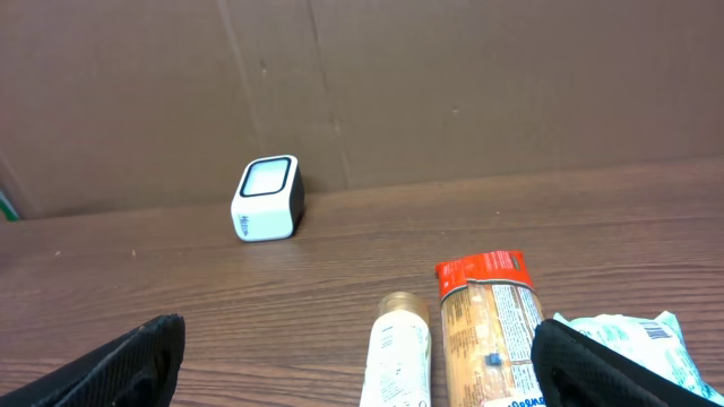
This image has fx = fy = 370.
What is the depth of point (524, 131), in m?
0.568
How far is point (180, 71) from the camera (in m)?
0.632
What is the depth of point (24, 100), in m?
0.722
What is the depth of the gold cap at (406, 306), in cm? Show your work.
True size ~ 4.0 cm
Opposite edges: (380, 302), (428, 311)
Apparent size = sqrt((428 - 380)**2 + (311 - 302)**2) = 49 px
Depth = focal length * true size / apparent size = 370 * 4.0 / 49 = 30.2 cm
